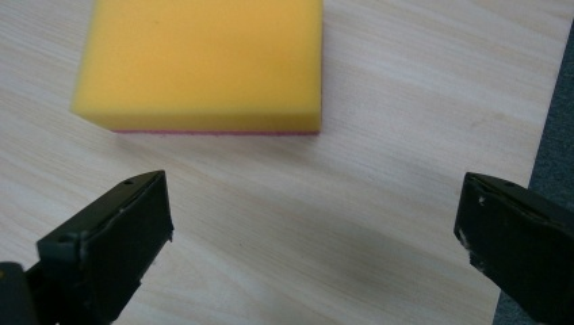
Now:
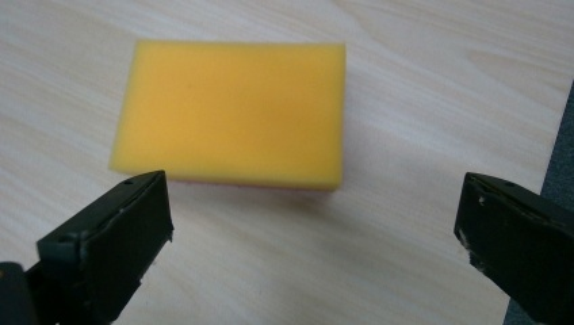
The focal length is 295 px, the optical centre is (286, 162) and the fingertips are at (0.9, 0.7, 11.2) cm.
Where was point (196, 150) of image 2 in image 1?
[165, 88]
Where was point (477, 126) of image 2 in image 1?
[472, 60]
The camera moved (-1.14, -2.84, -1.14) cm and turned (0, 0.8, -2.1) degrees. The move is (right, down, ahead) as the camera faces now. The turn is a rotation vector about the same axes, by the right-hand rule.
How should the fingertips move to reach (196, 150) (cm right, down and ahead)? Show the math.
Same point in image 1: (165, 88)
Lens distortion: small
Corrected for the turn = (165, 88) rotated by (0, -0.8, 2.1) degrees = (163, 83)
Disparity in y = 83 - 150 = -67 px
Pixels from centre = 83 - 162 = -79 px
Depth = (focal length * move down - pixels from centre * move ahead) / disparity = (295 * (-2.84) - (-79) * (-1.14)) / (-67) = (-837.8 - 90.06) / (-67) = -927.86 / (-67) = 13.8 cm
Right of the camera = (x - centre x) * depth / focal length = (196 - 286) * 13.8 / 295 = -4.2 cm
Down from the camera = (y - centre y) * depth / focal length = (150 - 162) * 13.8 / 295 = -0.6 cm
From the fingertips = (right, down, depth) - fingertips = (-4.2, -0.6, 13.8) - (0.9, 0.7, 11.2) = (-5.1, -1.3, 2.6) cm
Would closing now pinch that exact spot? no
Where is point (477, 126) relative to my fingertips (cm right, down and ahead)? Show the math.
Same point in image 1: (472, 60)
Lens distortion: small
Corrected for the turn = (472, 60) rotated by (0, -0.8, 2.1) degrees = (470, 68)
Disparity in y = 68 - 126 = -58 px
Pixels from centre = 68 - 162 = -94 px
Depth = (focal length * move down - pixels from centre * move ahead) / disparity = (295 * (-2.84) - (-94) * (-1.14)) / (-58) = (-837.8 - 107.16) / (-58) = -944.96 / (-58) = 16.3 cm
Right of the camera = (x - centre x) * depth / focal length = (477 - 286) * 16.3 / 295 = 10.6 cm
Down from the camera = (y - centre y) * depth / focal length = (126 - 162) * 16.3 / 295 = -2.0 cm
From the fingertips = (right, down, depth) - fingertips = (10.6, -2.0, 16.3) - (0.9, 0.7, 11.2) = (9.7, -2.7, 5.1) cm
Would closing now pinch that exact spot? no
